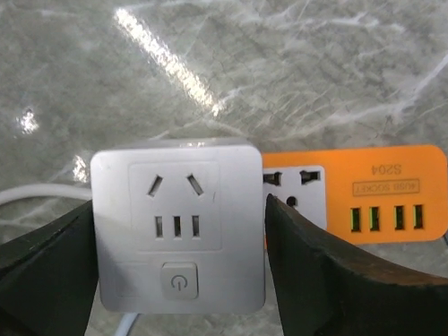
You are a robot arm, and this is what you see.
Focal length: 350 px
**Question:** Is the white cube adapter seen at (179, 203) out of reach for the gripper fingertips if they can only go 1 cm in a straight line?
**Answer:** Yep.

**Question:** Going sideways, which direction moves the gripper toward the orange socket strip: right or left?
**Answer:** Right.

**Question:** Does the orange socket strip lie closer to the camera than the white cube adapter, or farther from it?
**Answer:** Farther.

